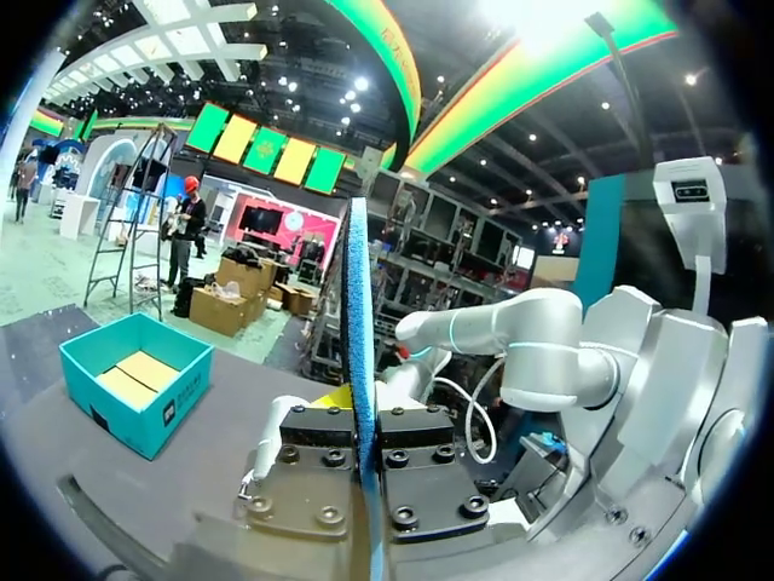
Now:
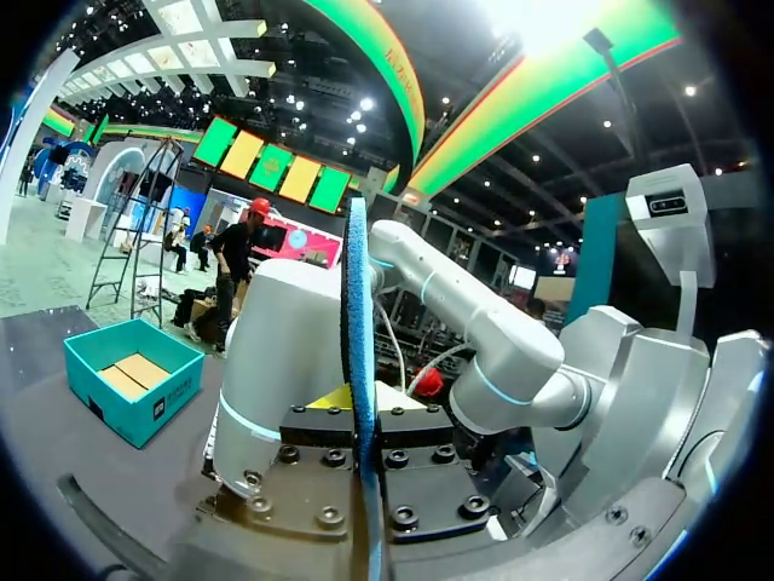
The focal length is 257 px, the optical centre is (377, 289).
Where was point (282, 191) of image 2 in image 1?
[277, 174]
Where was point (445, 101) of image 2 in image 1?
[440, 79]
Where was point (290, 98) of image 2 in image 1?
[283, 80]
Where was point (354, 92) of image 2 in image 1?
[348, 72]
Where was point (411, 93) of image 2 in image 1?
[408, 72]
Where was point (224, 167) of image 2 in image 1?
[217, 153]
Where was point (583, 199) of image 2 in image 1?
[580, 179]
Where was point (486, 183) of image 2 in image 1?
[482, 161]
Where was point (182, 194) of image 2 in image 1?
[175, 182]
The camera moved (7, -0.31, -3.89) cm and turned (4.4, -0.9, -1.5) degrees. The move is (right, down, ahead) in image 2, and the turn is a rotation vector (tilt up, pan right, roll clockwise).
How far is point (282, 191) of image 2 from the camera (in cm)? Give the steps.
Match in image 1: (277, 174)
Lens distortion: too large to triangulate
Depth ≈ 645.6 cm
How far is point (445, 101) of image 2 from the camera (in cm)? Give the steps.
Match in image 1: (440, 79)
Lens distortion: too large to triangulate
Depth ≈ 407.6 cm
